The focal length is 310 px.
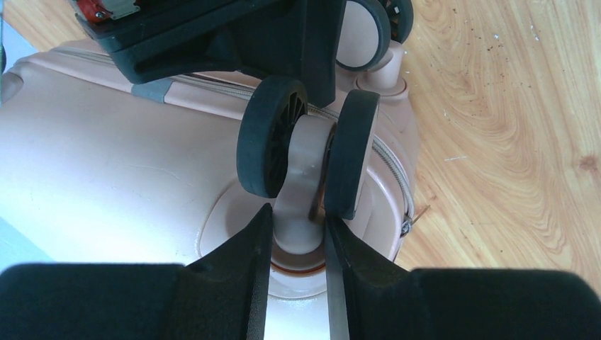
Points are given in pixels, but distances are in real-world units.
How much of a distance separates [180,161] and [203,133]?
0.023m

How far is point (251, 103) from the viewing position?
0.110m

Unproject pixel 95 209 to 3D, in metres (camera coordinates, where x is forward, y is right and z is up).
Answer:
(0.198, -0.138, -0.024)

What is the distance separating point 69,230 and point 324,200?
8.08 inches

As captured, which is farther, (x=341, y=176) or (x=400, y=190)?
(x=400, y=190)

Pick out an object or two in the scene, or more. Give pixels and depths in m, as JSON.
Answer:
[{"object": "black twin wheel", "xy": [271, 138], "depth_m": 0.112}, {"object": "wooden table", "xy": [510, 142], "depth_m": 0.278}, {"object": "suitcase", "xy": [106, 177], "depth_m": 0.195}]

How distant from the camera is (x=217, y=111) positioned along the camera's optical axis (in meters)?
0.202

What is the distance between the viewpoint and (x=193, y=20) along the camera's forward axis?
0.103 meters

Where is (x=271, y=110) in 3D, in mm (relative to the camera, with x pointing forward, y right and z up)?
(108, -12, 22)

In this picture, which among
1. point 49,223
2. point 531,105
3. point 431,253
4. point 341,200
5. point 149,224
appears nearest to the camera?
point 341,200

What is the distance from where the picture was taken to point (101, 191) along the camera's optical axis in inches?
7.67

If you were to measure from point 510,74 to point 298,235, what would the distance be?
224mm

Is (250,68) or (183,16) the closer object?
(183,16)

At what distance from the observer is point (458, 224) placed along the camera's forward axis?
1.229 feet

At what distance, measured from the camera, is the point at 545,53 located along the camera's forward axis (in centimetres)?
22.3

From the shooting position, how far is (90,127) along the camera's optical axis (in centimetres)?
21.0

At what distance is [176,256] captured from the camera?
179mm

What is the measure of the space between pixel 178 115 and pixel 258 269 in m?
0.159
